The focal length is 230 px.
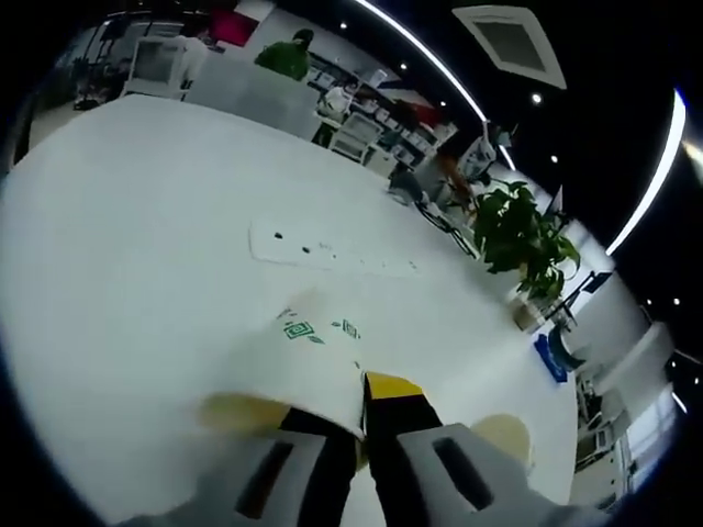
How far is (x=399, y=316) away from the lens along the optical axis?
0.262m

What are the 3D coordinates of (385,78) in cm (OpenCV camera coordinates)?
(60.8, -405.1, 390.8)

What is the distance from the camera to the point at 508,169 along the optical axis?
4891 mm

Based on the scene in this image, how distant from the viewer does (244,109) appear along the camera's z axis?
53.5cm

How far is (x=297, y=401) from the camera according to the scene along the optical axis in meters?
0.071

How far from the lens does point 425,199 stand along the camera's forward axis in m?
0.887

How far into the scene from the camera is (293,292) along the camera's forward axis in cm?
20.1

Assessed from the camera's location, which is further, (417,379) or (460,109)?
(460,109)

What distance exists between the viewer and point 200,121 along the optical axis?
0.372 m

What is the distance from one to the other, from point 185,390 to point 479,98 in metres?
5.025

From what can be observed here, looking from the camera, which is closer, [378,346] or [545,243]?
[378,346]

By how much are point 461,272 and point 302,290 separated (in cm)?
46.2

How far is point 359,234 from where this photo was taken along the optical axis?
36.7 centimetres

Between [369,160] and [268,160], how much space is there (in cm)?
274.0

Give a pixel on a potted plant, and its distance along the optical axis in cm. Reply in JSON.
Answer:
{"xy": [524, 233], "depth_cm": 44.8}

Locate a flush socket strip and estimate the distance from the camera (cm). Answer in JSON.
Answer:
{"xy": [331, 249], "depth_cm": 28.8}

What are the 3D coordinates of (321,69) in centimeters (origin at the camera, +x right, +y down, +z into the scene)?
(-68.6, -367.9, 326.1)

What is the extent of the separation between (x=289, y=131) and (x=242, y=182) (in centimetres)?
50.7

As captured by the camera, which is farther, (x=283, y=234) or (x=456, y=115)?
(x=456, y=115)
